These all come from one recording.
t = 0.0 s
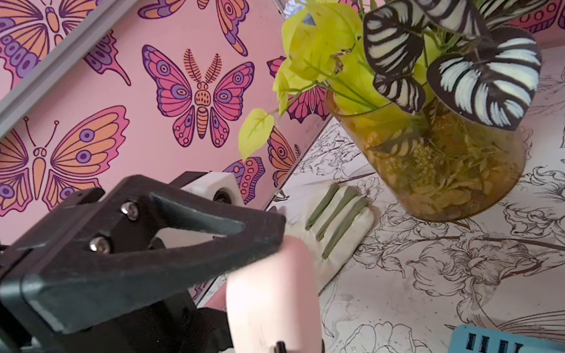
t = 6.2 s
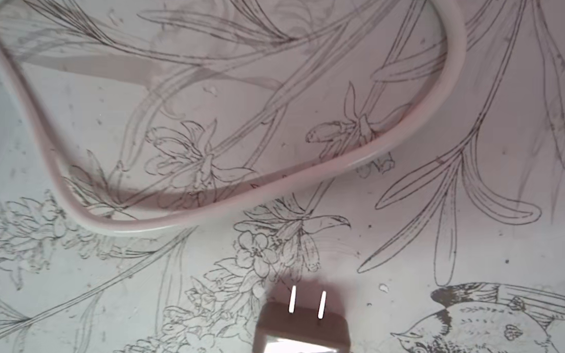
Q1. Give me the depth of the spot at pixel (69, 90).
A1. 17.0 cm

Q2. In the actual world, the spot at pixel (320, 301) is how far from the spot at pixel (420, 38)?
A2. 11.8 cm

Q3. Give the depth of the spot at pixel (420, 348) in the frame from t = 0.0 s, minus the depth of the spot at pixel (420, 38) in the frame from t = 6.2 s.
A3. 15.4 cm

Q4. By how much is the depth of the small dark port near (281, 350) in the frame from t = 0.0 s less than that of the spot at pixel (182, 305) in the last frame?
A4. 6.0 cm

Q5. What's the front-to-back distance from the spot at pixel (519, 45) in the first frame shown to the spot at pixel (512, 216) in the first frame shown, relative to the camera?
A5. 12.3 cm

